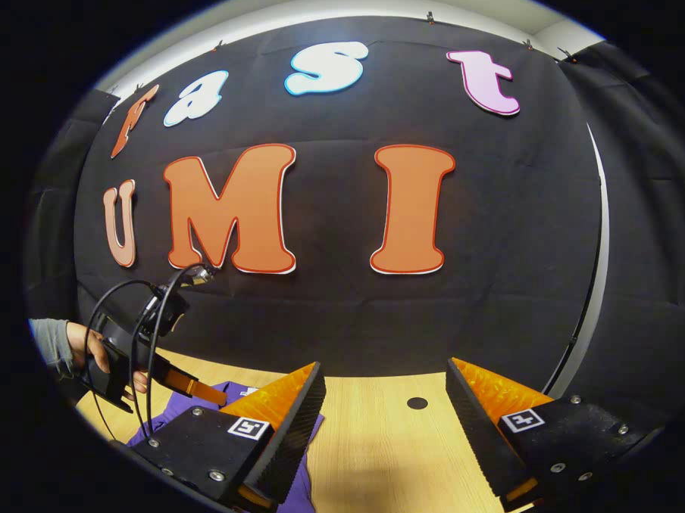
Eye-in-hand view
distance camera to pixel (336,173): 18 inches
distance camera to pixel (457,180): 18 inches
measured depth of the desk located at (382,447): 14 inches
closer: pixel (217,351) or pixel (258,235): Pixel (258,235)
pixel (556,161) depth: 16 inches
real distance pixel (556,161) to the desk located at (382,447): 35 inches
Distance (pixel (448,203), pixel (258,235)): 16 inches
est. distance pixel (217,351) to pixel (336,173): 25 inches
